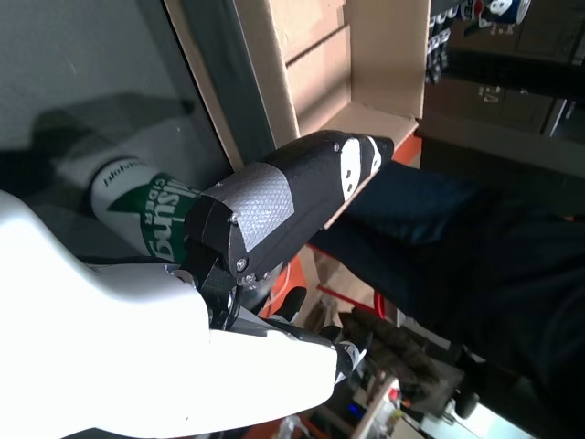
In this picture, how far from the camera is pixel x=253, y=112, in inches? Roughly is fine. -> roughly 10 inches
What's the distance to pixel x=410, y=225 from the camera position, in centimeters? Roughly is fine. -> roughly 77 centimeters
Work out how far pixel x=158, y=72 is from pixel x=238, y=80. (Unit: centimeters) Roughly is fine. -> roughly 5 centimeters
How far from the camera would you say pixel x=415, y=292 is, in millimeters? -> roughly 778 millimeters
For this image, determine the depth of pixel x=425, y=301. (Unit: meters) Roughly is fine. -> roughly 0.76 meters
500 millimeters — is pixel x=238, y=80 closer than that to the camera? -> yes
